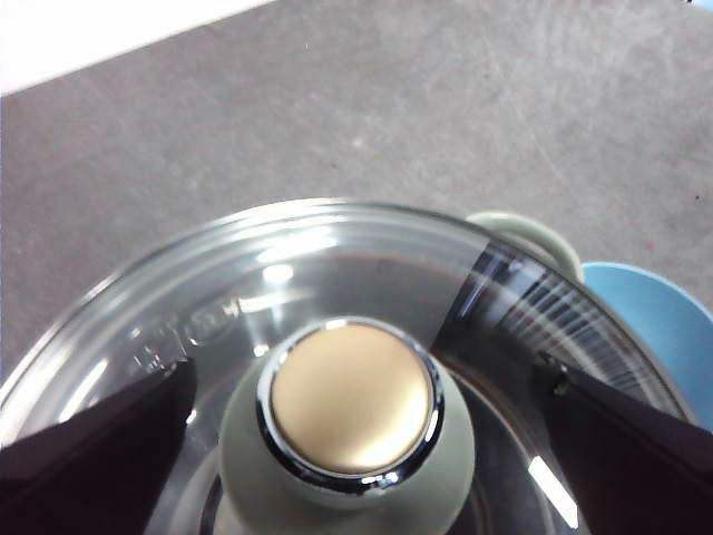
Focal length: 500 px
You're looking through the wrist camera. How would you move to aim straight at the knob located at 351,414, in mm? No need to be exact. 3 millimeters to the left and 3 millimeters down
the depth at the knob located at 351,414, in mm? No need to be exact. 120 millimeters
